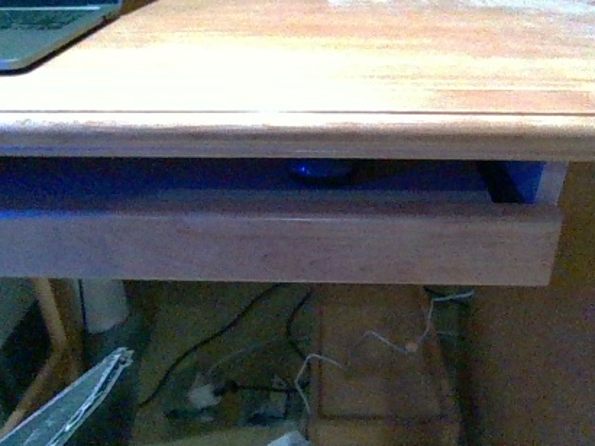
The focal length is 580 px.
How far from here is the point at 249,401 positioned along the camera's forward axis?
3.936 feet

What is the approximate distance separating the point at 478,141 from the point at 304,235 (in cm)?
11.4

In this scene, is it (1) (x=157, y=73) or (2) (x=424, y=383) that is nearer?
(1) (x=157, y=73)

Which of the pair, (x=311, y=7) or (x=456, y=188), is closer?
(x=456, y=188)

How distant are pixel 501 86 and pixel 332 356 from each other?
2.924ft

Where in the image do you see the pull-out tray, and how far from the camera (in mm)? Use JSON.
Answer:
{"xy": [206, 243], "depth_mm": 355}

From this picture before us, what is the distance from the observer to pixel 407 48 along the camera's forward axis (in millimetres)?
440

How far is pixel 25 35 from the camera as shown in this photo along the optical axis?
0.442 metres

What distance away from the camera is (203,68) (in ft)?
1.302

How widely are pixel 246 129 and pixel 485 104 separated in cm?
13.3

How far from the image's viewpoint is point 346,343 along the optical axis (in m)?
1.196

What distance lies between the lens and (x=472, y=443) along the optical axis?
966mm

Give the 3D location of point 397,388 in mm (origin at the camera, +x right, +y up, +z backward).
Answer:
(191, -317, -1085)

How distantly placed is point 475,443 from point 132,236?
79.3 centimetres

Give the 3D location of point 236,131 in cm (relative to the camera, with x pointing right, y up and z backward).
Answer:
(-3.2, 4.8, -30.6)

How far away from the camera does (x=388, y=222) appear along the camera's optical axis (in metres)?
0.340

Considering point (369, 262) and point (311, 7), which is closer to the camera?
point (369, 262)

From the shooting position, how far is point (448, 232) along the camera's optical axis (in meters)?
0.340

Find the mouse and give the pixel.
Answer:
(323, 171)
